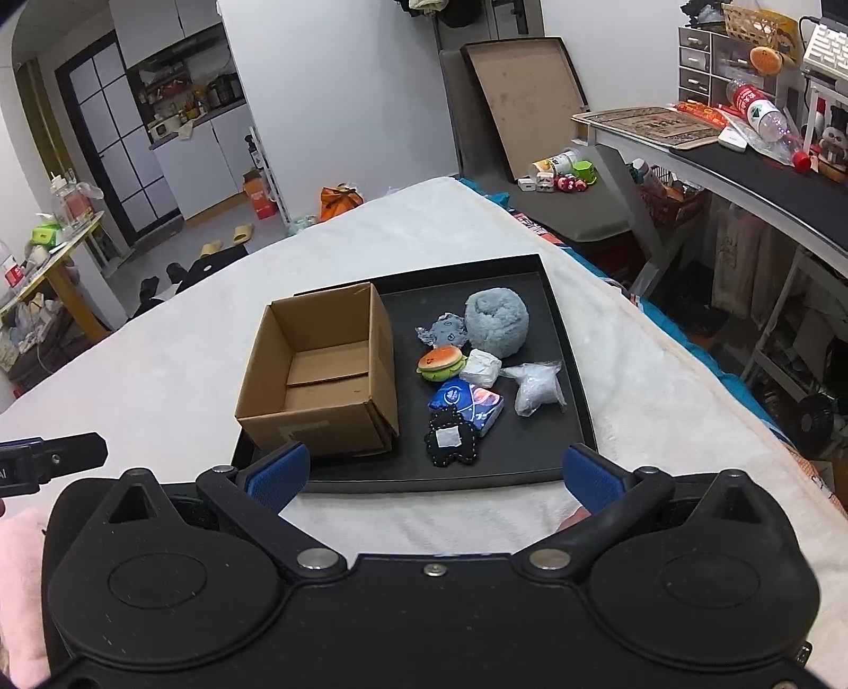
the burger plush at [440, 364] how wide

Looks like 5.4 cm.

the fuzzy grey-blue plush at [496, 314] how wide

Looks like 7.4 cm.

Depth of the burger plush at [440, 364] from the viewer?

Somewhere near 44.3 cm.

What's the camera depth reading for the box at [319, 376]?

Roughly 49.8 cm from the viewpoint.

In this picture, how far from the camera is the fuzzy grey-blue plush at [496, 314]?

The fuzzy grey-blue plush at [496, 314] sits about 45.3 cm away.

